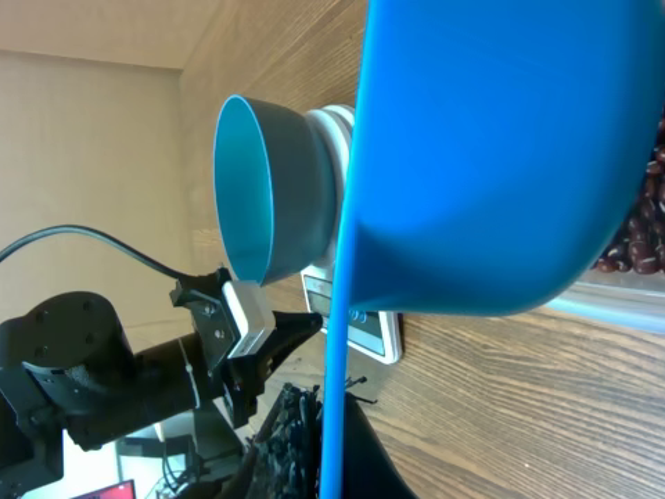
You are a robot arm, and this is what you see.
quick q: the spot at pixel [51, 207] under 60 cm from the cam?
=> no
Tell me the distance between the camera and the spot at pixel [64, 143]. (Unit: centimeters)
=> roughly 99.4 cm
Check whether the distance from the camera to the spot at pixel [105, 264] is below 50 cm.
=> no
